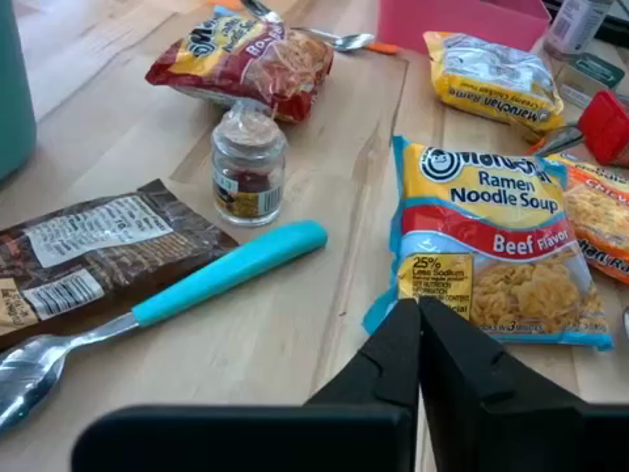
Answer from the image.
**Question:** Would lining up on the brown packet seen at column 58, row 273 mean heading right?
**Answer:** No.

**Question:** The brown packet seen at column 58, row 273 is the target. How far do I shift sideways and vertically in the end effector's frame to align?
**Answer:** Left: 0.151m, down: 0.021m.

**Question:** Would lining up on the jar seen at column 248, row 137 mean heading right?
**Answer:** No.

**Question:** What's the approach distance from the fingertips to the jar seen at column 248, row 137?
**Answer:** Around 0.126m.

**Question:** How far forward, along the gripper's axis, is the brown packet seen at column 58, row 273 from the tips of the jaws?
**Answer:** Around 0.071m.

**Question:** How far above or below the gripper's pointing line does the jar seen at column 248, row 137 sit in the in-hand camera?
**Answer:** Up: 0.031m.

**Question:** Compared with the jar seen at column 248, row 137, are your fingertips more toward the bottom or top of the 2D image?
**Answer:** Bottom.

